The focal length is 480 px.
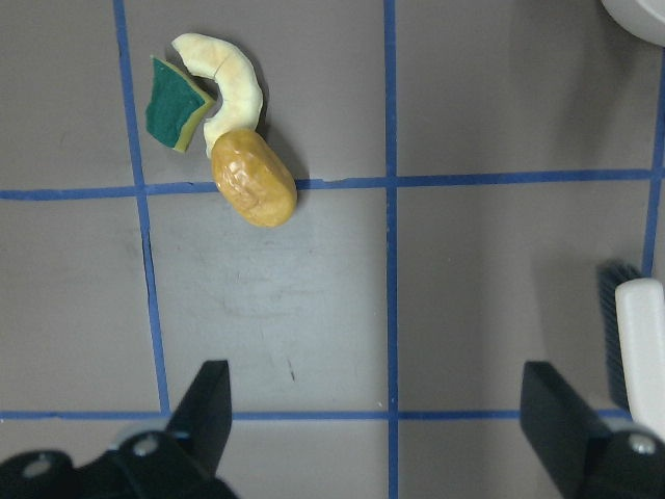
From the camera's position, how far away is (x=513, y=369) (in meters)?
0.467

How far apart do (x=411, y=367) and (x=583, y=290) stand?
0.178 meters

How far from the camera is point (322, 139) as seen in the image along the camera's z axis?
444 millimetres

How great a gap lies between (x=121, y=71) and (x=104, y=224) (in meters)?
0.144

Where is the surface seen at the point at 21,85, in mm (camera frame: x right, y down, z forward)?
(-296, -153, 449)

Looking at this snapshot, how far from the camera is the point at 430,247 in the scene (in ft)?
1.494

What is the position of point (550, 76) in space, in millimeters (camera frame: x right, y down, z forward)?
(189, -153, 426)

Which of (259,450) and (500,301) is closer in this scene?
(500,301)

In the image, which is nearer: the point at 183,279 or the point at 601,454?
the point at 601,454

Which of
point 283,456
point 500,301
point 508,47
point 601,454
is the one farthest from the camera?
point 283,456

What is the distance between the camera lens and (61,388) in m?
0.492

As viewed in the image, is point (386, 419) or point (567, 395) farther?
point (386, 419)

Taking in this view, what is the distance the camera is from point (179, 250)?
467 millimetres

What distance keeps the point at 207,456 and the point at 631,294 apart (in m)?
0.406

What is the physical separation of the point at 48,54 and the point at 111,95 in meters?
0.069

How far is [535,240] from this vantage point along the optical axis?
0.450 metres

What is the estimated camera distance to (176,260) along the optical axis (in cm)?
46.9

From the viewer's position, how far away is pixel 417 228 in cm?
45.3

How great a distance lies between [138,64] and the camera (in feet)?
1.443

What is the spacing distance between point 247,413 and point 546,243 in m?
0.335

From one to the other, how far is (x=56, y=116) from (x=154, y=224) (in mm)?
134

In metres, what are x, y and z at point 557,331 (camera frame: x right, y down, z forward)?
(0.211, 0.079, 0.460)

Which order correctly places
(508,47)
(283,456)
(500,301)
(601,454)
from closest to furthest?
(601,454) < (508,47) < (500,301) < (283,456)
